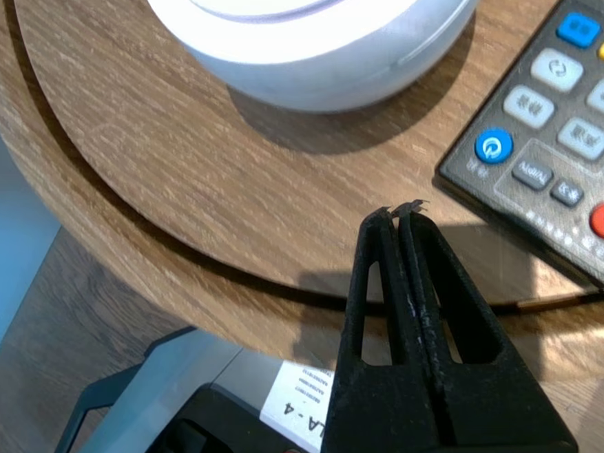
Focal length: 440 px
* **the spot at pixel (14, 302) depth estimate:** 102.3 centimetres
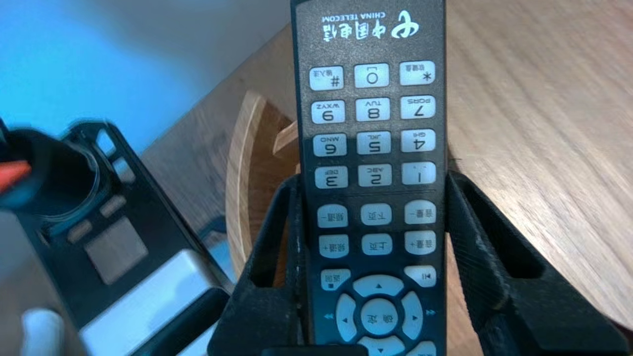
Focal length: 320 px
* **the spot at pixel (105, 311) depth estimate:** 35.0 centimetres
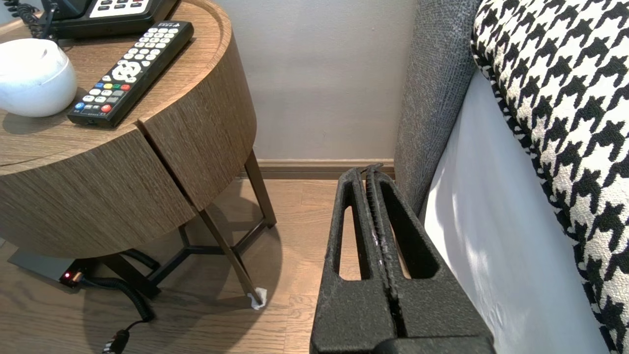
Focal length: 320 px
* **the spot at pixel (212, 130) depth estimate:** 35.3 centimetres
